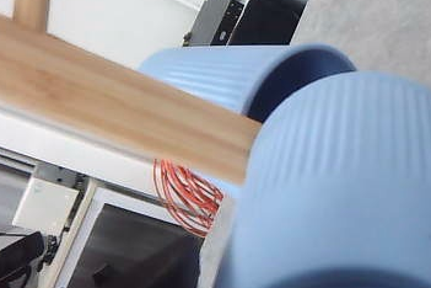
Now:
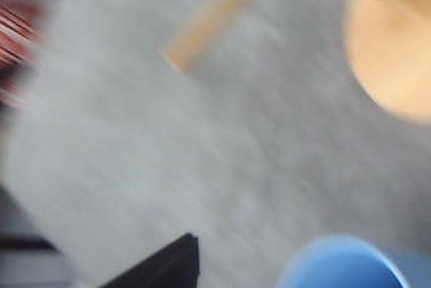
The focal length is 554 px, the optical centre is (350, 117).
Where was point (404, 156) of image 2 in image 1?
out of view
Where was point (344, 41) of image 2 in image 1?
out of view
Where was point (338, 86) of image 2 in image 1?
out of view
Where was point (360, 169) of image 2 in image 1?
out of view
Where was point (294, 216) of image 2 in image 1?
out of view
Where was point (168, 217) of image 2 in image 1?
out of view
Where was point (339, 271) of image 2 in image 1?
out of view
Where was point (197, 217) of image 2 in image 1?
out of view
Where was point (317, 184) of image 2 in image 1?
out of view
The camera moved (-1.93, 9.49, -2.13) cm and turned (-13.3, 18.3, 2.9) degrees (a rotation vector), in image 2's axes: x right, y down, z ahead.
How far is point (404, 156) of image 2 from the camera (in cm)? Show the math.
Same point in image 1: out of view, so can't triangulate
Depth ~ 36.5 cm
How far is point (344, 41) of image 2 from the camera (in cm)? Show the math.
Same point in image 1: out of view, so can't triangulate
Depth ~ 42.3 cm
